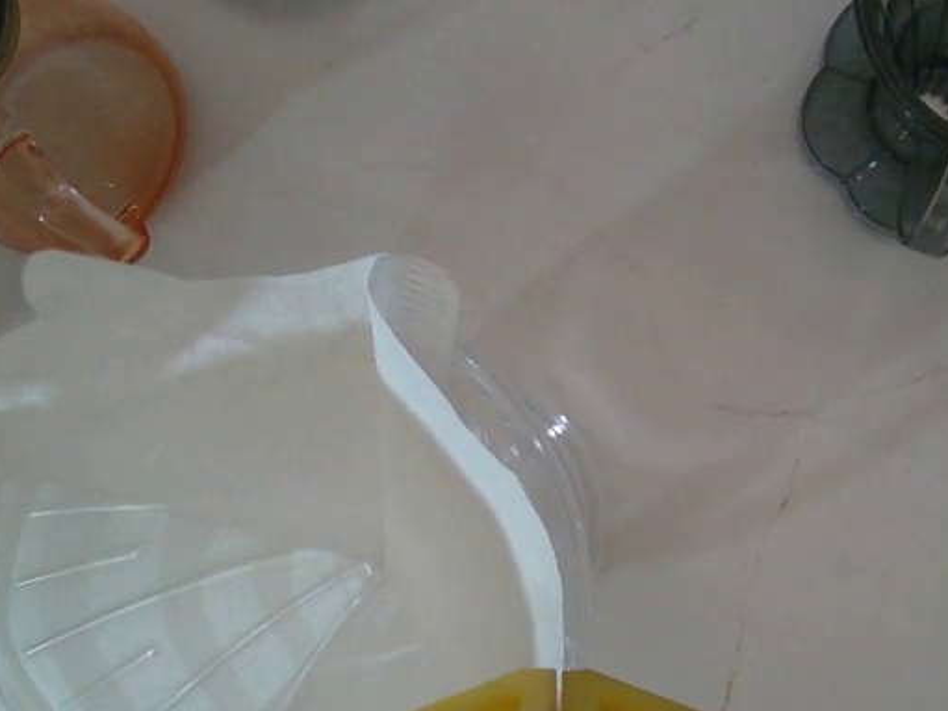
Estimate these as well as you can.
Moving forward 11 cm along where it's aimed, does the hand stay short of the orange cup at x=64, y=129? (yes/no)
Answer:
Yes
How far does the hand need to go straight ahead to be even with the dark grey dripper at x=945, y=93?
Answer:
23.2 cm
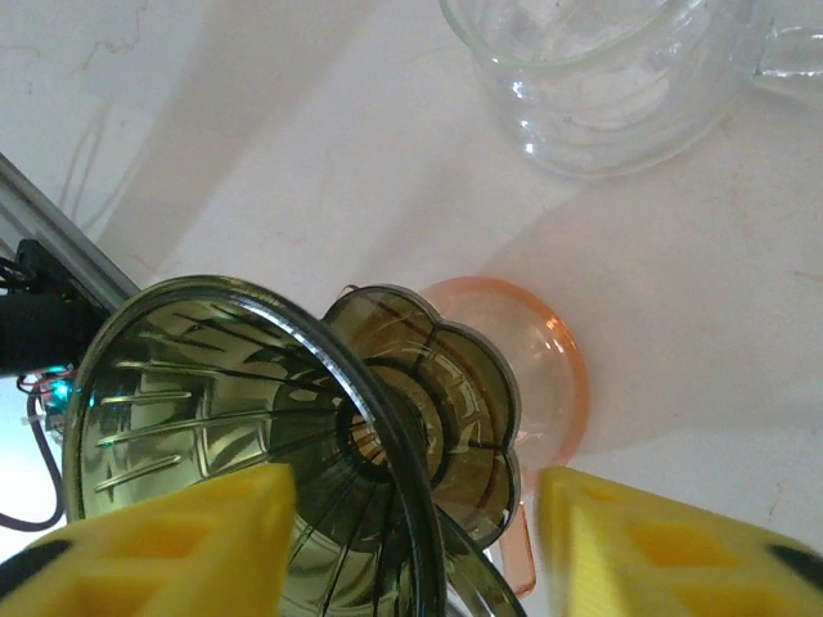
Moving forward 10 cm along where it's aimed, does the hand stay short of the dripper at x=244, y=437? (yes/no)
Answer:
No
